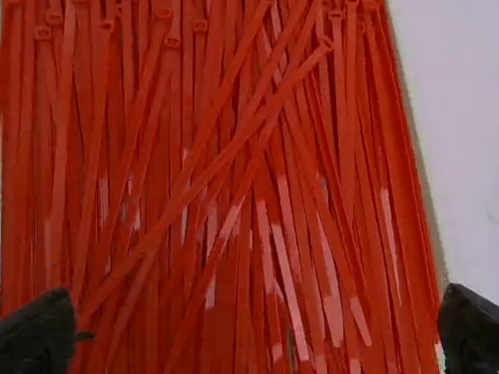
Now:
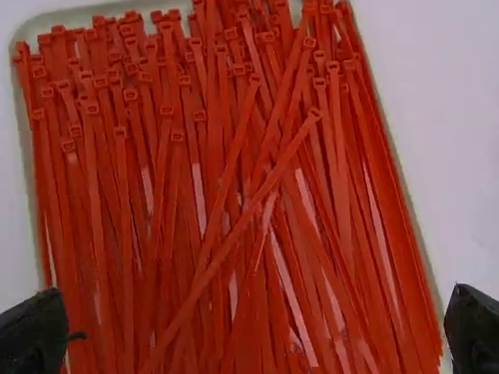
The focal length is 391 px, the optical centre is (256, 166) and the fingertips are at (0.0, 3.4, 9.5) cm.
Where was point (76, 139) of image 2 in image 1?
[54, 27]
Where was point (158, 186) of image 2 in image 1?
[141, 91]
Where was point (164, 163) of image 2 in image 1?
[152, 67]
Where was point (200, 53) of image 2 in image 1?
out of view
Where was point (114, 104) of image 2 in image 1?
out of view
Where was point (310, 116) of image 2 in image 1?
[321, 46]
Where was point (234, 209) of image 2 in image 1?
[225, 130]
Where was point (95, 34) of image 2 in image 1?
out of view
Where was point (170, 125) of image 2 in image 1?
[165, 29]
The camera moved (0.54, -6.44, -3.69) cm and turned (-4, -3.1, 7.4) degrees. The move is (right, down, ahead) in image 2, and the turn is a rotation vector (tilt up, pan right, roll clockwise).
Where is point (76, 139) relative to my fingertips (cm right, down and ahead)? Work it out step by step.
Same point in image 1: (54, 27)
Lens distortion: small
Without the rotation = (54, 27) rotated by (4, 3.1, -7.4) degrees = (58, 26)
Shift in y = 26 - 139 = -113 px
Pixels from centre = 26 - 166 = -140 px
Depth = (focal length * move down - pixels from centre * move ahead) / shift = (391 * (-6.44) - (-140) * (-3.69)) / (-113) = (-2518.04 - 516.6) / (-113) = -3034.64 / (-113) = 26.9 cm
Right of the camera = (x - centre x) * depth / focal length = (76 - 256) * 26.9 / 391 = -12.4 cm
Down from the camera = (y - centre y) * depth / focal length = (139 - 166) * 26.9 / 391 = -1.9 cm
Offset = (right, down, depth) - fingertips = (-12.4, -1.9, 26.9) - (0.0, 3.4, 9.5) = (-12.4, -5.3, 17.4) cm
Is that point where the fingertips would close? no
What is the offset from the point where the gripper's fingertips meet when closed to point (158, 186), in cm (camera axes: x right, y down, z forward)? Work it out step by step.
Same point in image 1: (141, 91)
Lens distortion: small
Without the rotation = (141, 91) rotated by (4, 3.1, -7.4) degrees = (152, 78)
Shift in y = 78 - 186 = -108 px
Pixels from centre = 78 - 166 = -88 px
Depth = (focal length * move down - pixels from centre * move ahead) / shift = (391 * (-6.44) - (-88) * (-3.69)) / (-108) = (-2518.04 - 324.72) / (-108) = -2842.76 / (-108) = 26.3 cm
Right of the camera = (x - centre x) * depth / focal length = (158 - 256) * 26.3 / 391 = -6.6 cm
Down from the camera = (y - centre y) * depth / focal length = (186 - 166) * 26.3 / 391 = 1.3 cm
Offset = (right, down, depth) - fingertips = (-6.6, 1.3, 26.3) - (0.0, 3.4, 9.5) = (-6.6, -2.1, 16.8) cm
Is that point where the fingertips would close? no
